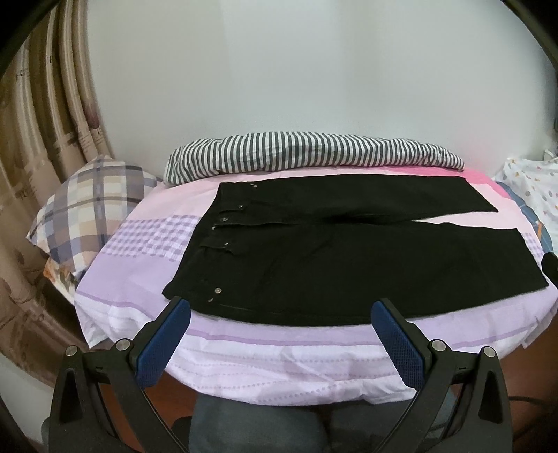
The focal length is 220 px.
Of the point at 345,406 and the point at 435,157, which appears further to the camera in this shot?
the point at 435,157

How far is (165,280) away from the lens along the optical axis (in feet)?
1.091

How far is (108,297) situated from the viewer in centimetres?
30.6

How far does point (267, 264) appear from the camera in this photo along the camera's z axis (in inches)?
12.94

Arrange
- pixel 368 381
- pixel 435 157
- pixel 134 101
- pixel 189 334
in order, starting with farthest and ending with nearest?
pixel 134 101
pixel 435 157
pixel 189 334
pixel 368 381

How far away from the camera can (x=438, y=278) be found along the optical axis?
0.265 meters

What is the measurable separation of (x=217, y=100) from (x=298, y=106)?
28.8 cm

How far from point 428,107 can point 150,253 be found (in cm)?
95.9

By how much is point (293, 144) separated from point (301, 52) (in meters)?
0.340

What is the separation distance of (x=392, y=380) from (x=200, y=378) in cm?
21.5

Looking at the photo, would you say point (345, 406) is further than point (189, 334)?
No

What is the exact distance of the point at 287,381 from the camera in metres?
0.187

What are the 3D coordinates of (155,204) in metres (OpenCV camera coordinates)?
(-0.362, -0.090, 0.546)

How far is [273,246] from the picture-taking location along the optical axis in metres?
0.356

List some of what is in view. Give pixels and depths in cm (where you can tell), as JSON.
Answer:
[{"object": "striped blanket", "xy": [307, 153], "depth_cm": 55.6}, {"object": "plaid pillow", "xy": [91, 199]}]

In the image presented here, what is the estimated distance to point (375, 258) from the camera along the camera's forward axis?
1.040ft

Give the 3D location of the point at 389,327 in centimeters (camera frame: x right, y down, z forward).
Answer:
(5.1, 4.3, 8.4)

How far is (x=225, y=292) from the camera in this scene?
11.54 inches
